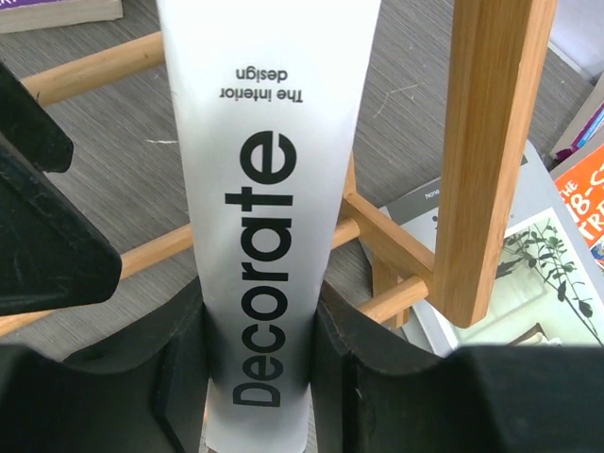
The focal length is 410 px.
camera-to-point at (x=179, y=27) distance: 0.07 m
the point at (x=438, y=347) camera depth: 0.30 m
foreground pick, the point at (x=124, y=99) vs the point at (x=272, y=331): the point at (x=272, y=331)
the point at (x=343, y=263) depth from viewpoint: 0.34 m
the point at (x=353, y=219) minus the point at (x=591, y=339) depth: -0.06 m
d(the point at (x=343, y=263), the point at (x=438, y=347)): 0.09 m
